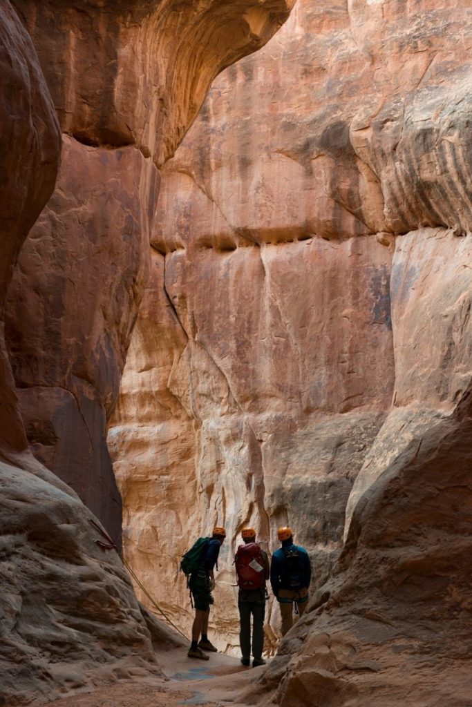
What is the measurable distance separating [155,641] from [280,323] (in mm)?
10326

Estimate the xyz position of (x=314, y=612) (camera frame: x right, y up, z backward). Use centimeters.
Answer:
(50, -164, -567)

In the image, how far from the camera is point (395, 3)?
18719 millimetres

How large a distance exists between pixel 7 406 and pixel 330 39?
46.5 ft

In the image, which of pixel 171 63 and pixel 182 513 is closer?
pixel 171 63

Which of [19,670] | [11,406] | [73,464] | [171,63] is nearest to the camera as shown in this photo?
[19,670]

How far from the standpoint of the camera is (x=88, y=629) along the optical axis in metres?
6.73

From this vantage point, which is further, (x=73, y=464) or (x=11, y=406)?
(x=73, y=464)

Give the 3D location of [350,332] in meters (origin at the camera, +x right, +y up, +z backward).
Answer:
(2.35, 0.43, -18.30)

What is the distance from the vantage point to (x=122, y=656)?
22.5 ft

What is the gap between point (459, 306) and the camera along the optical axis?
15547mm

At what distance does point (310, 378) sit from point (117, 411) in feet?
17.7

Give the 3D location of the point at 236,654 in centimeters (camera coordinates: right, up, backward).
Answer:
(0, -623, -1850)

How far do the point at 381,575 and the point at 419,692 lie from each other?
82cm

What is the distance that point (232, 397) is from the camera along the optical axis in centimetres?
1936

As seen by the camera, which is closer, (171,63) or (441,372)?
(171,63)

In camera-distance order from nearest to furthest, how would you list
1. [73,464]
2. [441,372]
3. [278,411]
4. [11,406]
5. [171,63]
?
[11,406]
[73,464]
[171,63]
[441,372]
[278,411]

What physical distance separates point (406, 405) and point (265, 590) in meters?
8.13

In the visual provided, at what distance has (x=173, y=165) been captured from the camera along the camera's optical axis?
65.6 ft

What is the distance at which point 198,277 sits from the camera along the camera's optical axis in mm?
19656

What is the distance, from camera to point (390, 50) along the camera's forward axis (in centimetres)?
1852

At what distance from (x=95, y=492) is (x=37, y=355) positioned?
5.67 feet

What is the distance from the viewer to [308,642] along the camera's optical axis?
5.11 m
